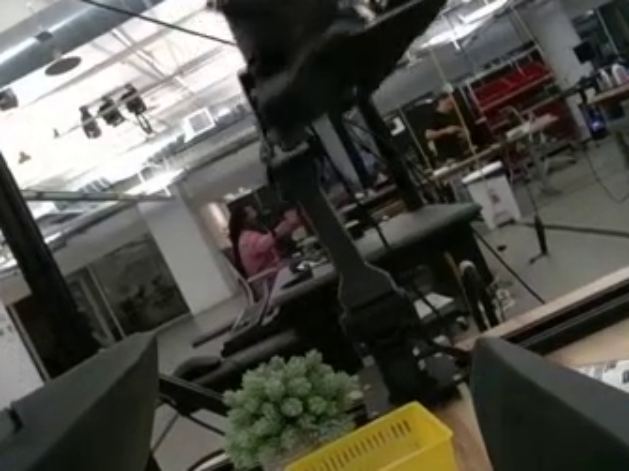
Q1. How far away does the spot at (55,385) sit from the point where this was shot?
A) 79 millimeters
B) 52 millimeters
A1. A

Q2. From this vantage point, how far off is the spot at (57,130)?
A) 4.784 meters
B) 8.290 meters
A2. A

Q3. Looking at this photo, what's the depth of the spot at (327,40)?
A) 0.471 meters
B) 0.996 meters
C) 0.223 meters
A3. A

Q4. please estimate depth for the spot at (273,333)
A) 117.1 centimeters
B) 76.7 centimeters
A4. A

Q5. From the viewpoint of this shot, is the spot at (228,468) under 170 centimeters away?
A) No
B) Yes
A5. B

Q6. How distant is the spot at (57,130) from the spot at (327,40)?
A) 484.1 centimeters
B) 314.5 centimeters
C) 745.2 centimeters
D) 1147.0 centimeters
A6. A

